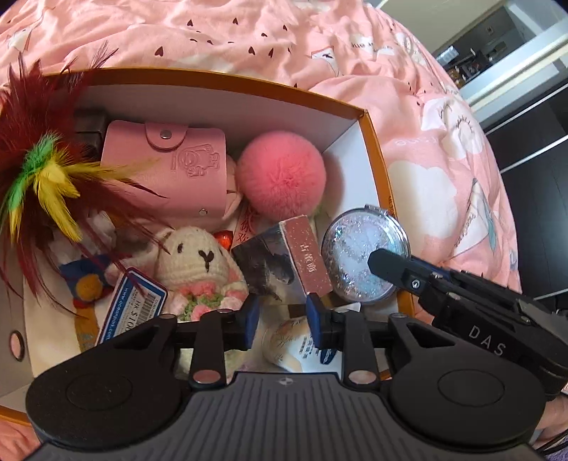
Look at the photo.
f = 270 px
Quick sanity check: the point at (245, 71) more than 50 cm out from the camera?
Answer:
no
Quick sanity check: the point at (161, 203) more than 35 cm out from the camera?
Answer:
no
Quick sanity check: the point at (189, 269) more than 39 cm out from the camera?
Answer:
no
Quick sanity check: the point at (502, 254) more than 80 cm out from the camera?
Answer:
no
Quick sanity check: the point at (437, 225) more than 50 cm out from the camera?
Answer:
no
Quick sanity check: the point at (108, 353) more than 8.7 cm out from the camera?
Answer:
no
Quick sanity check: the point at (136, 76) more than 30 cm out from the camera?
Answer:
no
